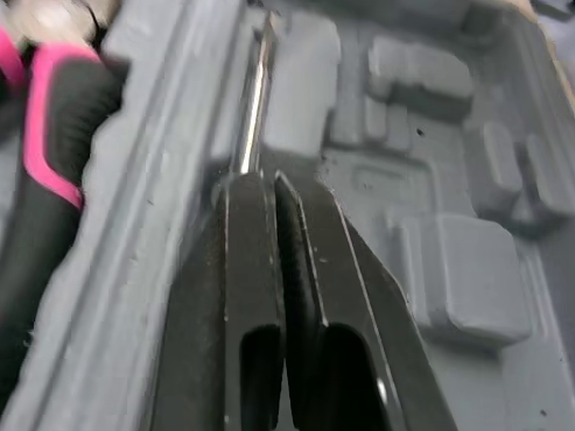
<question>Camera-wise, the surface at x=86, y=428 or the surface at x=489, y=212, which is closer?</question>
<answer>The surface at x=86, y=428</answer>
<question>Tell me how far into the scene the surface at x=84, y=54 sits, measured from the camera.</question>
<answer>0.11 metres</answer>
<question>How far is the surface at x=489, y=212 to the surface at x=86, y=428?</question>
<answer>0.12 metres</answer>
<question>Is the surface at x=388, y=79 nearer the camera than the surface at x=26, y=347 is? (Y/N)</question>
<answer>N</answer>
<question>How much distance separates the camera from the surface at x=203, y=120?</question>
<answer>0.11 metres</answer>
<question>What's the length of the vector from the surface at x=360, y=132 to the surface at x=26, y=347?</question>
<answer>0.11 metres</answer>
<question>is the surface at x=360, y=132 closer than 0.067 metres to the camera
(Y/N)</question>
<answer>N</answer>
